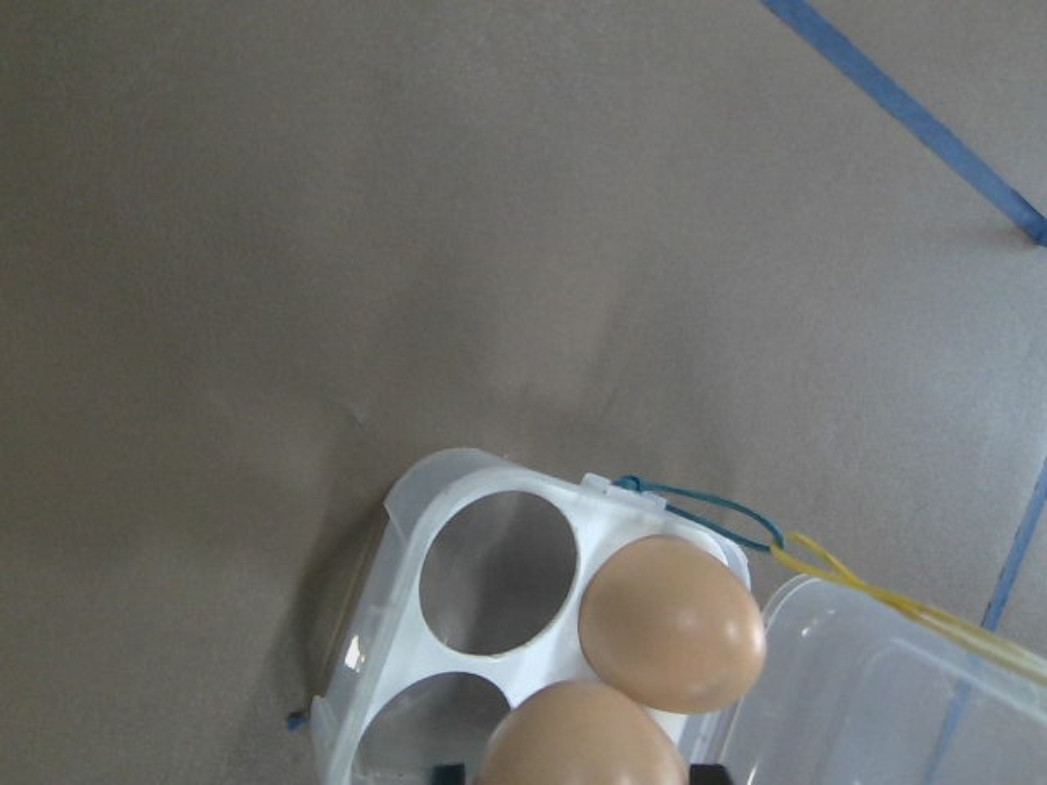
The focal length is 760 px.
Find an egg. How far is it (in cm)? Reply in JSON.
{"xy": [671, 628], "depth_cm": 18.6}
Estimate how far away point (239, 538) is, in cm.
19.0
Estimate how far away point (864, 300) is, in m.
0.268
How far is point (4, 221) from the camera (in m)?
0.160
